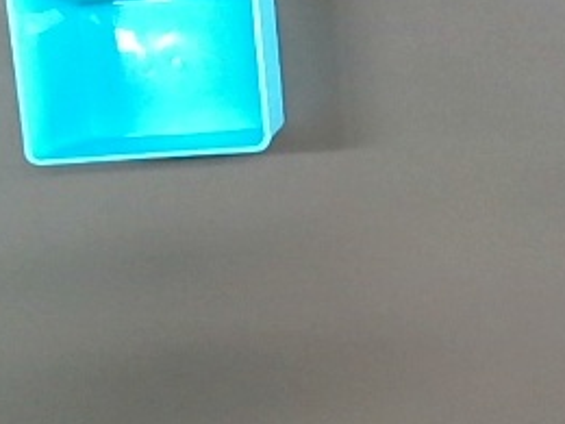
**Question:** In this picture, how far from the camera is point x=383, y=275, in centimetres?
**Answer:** 55.7 cm

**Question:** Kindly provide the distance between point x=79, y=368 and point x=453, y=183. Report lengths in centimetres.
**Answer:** 28.4 cm

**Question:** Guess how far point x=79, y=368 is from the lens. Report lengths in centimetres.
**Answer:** 61.2 cm

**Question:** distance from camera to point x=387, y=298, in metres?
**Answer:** 0.559 m

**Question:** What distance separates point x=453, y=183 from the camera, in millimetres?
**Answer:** 538 mm

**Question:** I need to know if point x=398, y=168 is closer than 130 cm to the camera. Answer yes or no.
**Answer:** Yes

